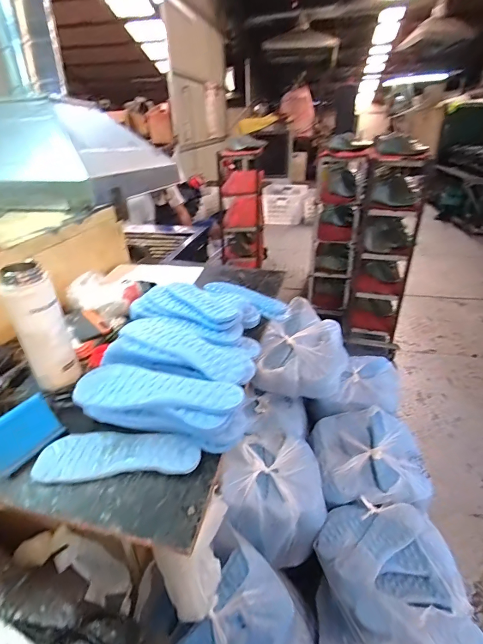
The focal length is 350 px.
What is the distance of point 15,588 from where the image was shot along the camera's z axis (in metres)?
0.54

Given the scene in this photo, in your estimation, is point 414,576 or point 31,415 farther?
point 414,576

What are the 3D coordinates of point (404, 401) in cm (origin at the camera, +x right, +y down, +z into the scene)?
(79.2, 38.6, 168.4)

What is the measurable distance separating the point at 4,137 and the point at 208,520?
1.50 m

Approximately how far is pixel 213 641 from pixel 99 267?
38.19 inches

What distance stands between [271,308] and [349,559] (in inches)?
23.60

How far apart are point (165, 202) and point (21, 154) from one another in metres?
1.32

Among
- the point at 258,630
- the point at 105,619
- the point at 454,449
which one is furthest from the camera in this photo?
the point at 454,449

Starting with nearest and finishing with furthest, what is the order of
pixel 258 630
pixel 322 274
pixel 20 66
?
pixel 258 630 < pixel 20 66 < pixel 322 274

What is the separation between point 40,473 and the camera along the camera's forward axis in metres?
0.50

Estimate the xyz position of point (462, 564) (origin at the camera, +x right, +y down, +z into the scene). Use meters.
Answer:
(0.696, 0.763, 1.089)

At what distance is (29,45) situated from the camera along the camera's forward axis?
3.959ft

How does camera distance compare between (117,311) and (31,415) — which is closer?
(31,415)

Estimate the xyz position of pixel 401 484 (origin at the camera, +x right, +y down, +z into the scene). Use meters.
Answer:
(0.422, 0.429, 0.911)

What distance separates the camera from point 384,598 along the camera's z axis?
0.70 m

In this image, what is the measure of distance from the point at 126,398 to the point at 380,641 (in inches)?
27.89

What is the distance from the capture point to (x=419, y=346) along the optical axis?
205.5 cm

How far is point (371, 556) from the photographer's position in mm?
785

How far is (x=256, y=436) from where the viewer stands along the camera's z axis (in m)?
1.00

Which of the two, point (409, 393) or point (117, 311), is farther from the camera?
point (409, 393)

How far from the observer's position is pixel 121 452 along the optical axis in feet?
1.68

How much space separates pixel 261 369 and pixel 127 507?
634mm

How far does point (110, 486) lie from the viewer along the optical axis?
0.48m
